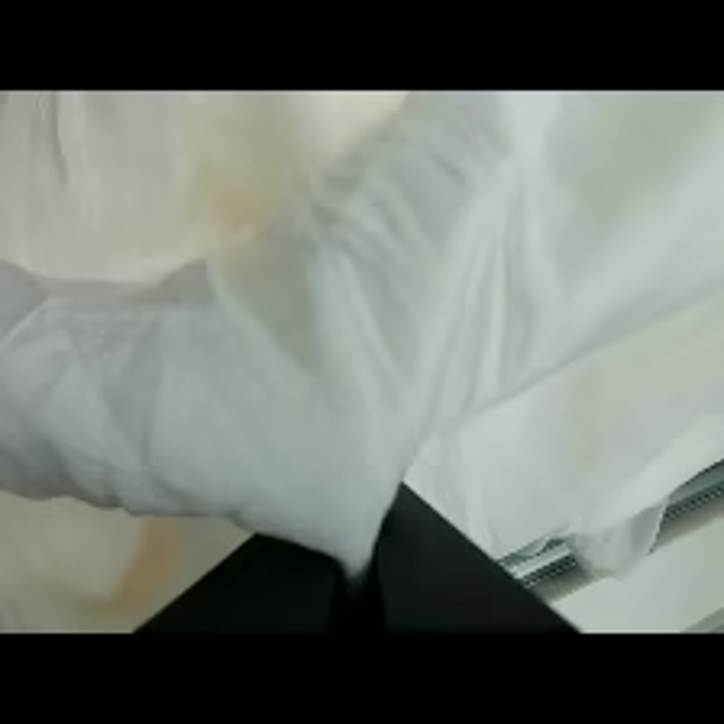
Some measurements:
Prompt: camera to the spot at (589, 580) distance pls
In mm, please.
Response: 355 millimetres

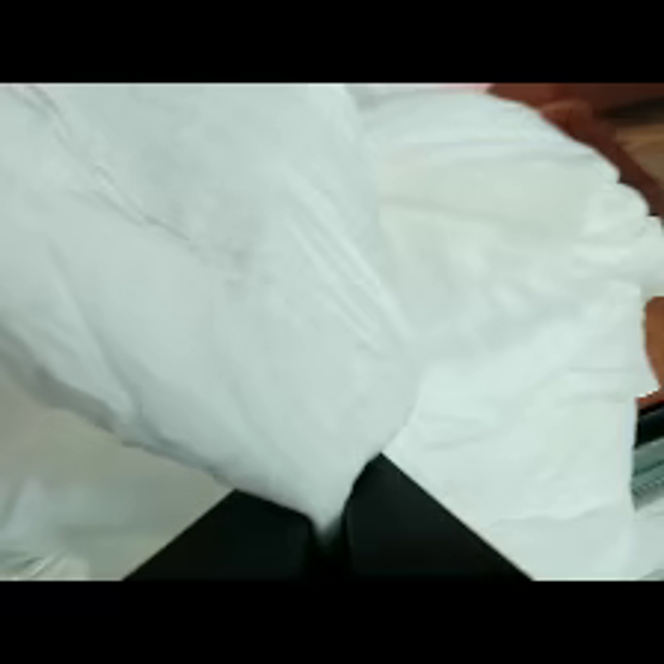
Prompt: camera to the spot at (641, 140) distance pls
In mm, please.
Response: 448 millimetres

